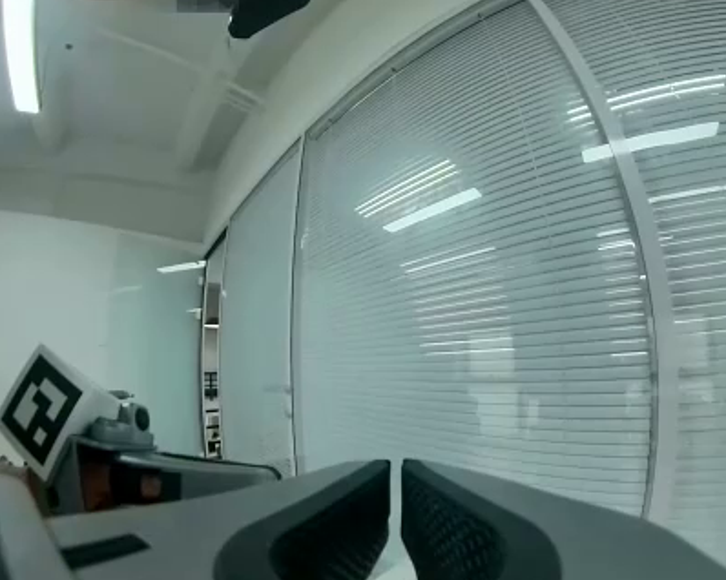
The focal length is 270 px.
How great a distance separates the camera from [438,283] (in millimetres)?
624

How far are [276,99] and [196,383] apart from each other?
258.4 cm

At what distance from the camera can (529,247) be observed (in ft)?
1.57

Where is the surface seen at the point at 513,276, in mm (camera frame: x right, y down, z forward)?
(293, -34, 493)

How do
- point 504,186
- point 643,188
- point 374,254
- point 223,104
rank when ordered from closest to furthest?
point 643,188 < point 504,186 < point 374,254 < point 223,104

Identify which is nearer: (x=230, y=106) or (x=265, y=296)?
(x=265, y=296)

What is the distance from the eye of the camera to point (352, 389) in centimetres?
77.9

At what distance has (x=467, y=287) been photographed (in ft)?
1.86

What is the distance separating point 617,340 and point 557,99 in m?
0.53

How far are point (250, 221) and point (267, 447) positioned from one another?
4.304 ft

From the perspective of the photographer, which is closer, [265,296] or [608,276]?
[608,276]

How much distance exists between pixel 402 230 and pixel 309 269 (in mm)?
455

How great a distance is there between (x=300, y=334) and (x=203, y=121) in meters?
2.60

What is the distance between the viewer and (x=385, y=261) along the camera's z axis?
30.11 inches

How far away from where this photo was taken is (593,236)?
1.271 feet

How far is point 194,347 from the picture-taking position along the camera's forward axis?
257.0 centimetres

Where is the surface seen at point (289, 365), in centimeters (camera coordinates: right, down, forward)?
(-29.5, 29.0, 105.1)

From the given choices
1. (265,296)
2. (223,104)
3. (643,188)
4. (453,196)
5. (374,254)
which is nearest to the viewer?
(643,188)

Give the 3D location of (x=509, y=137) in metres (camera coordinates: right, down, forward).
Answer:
(0.318, -0.359, 0.545)

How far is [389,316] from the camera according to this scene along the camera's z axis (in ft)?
2.37

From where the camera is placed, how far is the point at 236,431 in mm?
1445

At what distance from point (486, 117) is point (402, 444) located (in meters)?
0.85

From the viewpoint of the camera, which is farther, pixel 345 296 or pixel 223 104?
pixel 223 104
